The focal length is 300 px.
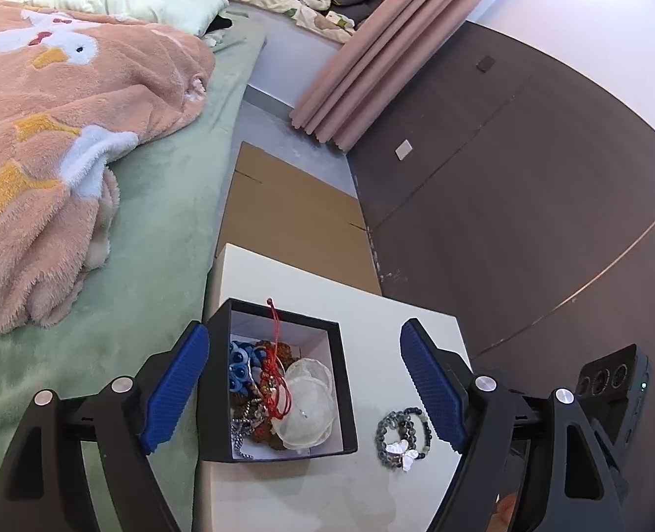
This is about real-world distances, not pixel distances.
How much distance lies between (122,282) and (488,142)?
1206 mm

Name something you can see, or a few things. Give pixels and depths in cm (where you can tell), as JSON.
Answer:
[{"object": "black box", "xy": [277, 379], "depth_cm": 21.6}, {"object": "bead bracelet", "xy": [403, 430]}, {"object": "white table", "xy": [327, 510]}, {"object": "clear pouch", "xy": [307, 409]}]

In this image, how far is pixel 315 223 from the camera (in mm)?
1234

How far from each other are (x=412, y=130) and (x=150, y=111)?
1349 mm

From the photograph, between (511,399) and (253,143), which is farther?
(253,143)

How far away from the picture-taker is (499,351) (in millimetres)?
755

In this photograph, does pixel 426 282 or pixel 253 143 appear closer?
pixel 426 282

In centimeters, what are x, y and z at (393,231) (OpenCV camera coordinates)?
(29.2, -15.0, 130.1)

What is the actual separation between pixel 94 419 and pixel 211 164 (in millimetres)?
388

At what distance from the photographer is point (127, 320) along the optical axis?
0.20m

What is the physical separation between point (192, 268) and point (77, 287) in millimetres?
116

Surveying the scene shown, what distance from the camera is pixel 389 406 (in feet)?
1.07

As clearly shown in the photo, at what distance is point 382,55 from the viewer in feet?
4.09

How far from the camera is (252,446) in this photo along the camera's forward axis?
20.5cm

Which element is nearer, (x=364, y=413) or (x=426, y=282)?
(x=364, y=413)

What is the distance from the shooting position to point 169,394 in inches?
2.92

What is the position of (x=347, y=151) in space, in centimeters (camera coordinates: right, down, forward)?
(13.8, -73.3, 184.9)

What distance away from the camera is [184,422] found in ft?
0.63
